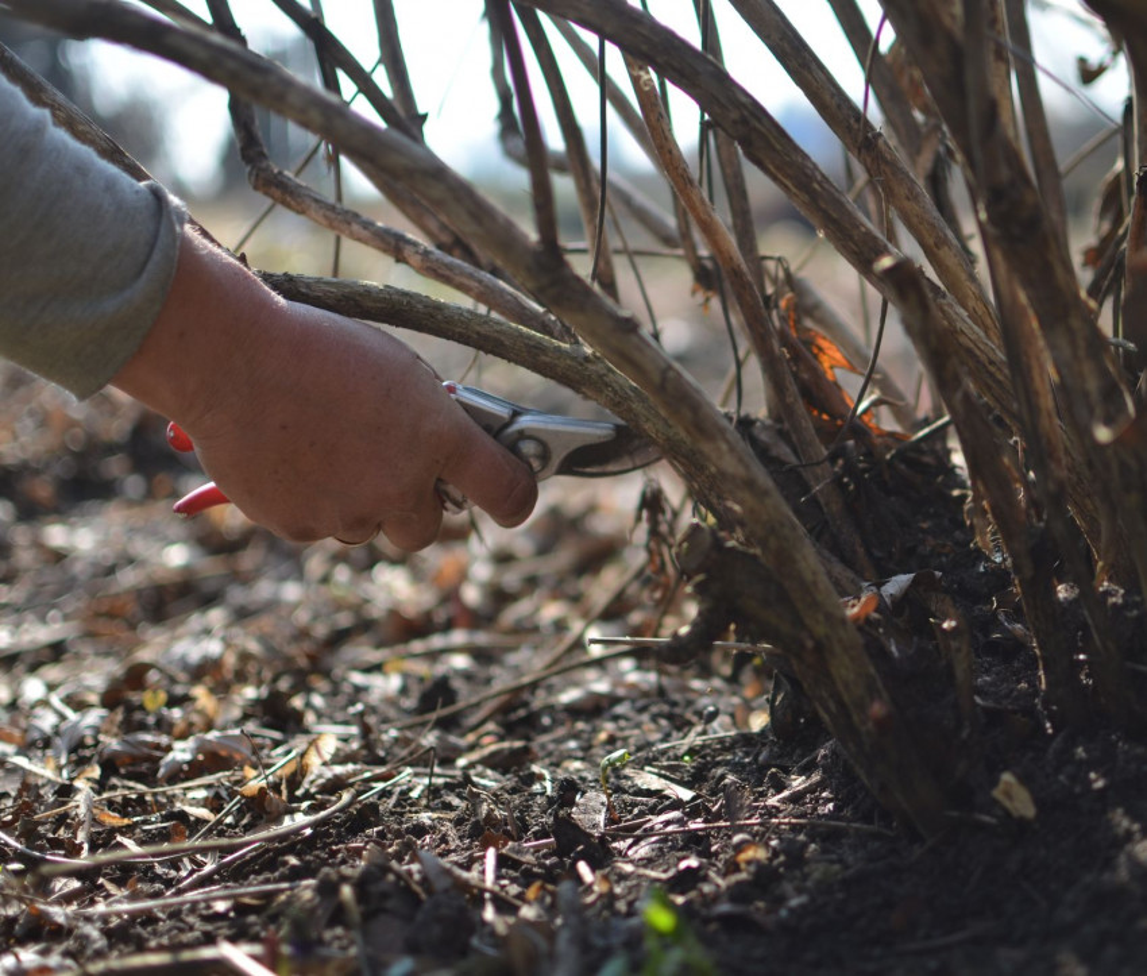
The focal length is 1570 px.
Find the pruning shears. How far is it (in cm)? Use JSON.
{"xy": [512, 434], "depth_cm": 64.6}
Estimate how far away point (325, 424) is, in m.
0.592
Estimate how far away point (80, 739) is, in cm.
74.0
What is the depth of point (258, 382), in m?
0.579
